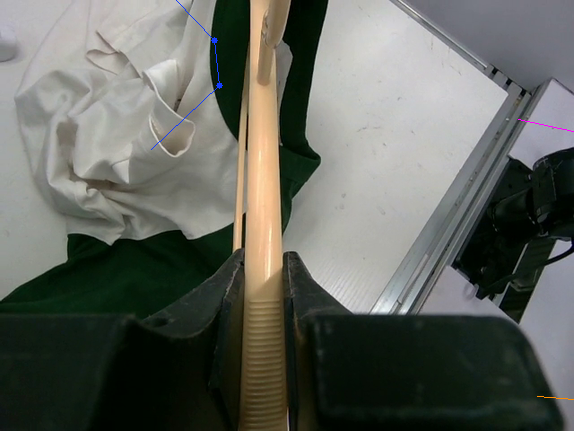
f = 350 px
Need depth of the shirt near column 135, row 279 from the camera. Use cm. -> 33.8cm
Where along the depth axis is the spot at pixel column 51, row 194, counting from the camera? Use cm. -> 34.4cm
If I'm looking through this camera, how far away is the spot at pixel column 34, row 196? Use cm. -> 36.8cm
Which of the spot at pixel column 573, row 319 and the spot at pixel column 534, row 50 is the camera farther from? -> The spot at pixel column 534, row 50
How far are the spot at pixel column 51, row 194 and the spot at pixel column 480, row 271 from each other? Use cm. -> 49.9cm
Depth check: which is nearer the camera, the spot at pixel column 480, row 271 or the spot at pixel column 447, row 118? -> The spot at pixel column 480, row 271
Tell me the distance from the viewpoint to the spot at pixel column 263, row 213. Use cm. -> 12.3cm
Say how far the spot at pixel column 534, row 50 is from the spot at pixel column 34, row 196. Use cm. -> 73.2cm
